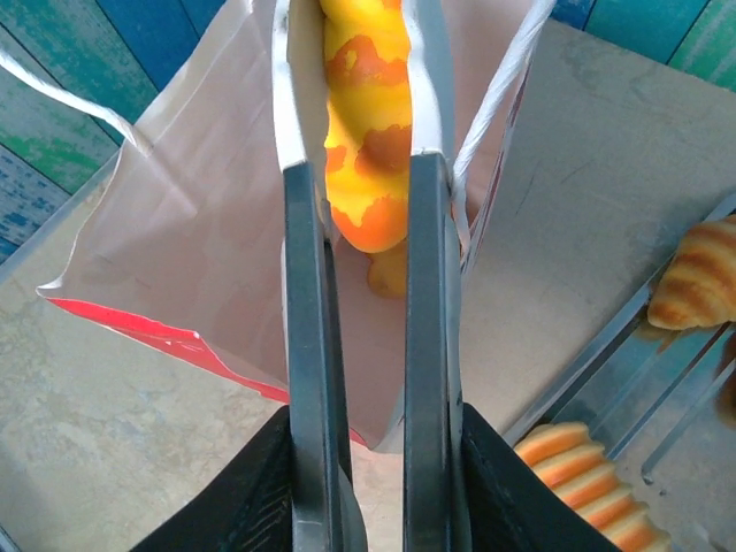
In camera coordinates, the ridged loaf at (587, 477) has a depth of 0.29 m.
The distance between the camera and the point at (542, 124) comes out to 0.45 m.
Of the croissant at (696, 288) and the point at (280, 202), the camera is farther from the croissant at (696, 288).
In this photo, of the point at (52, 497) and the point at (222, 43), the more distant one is the point at (52, 497).
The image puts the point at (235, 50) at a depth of 0.19 m.
